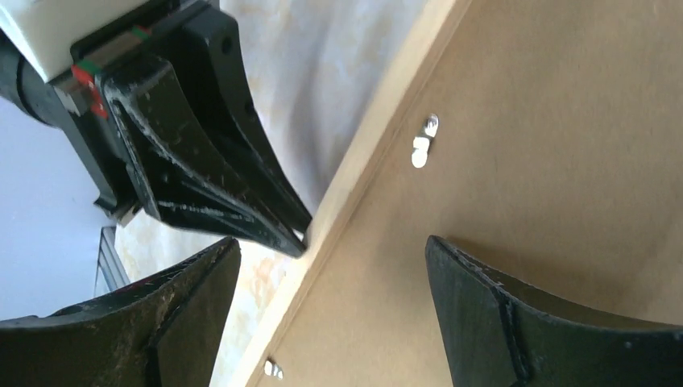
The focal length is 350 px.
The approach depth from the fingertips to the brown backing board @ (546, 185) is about 0.007 meters.
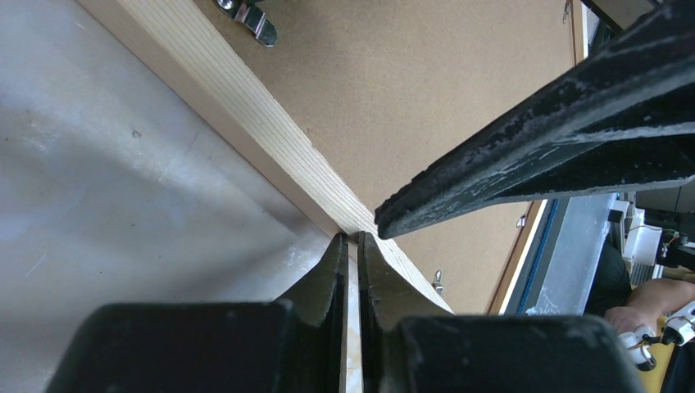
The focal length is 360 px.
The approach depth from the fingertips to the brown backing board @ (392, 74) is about 0.072 meters.
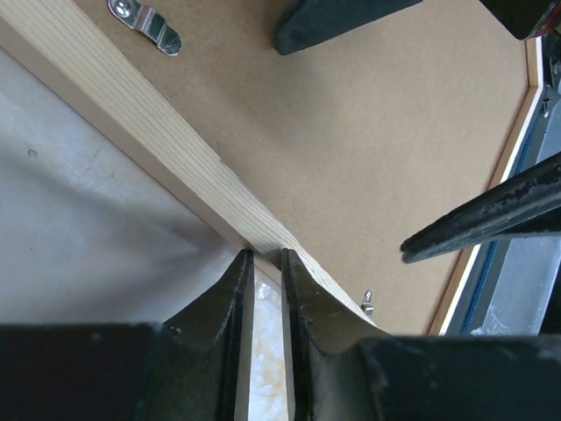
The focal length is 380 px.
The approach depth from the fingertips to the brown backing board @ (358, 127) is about 0.077 meters.
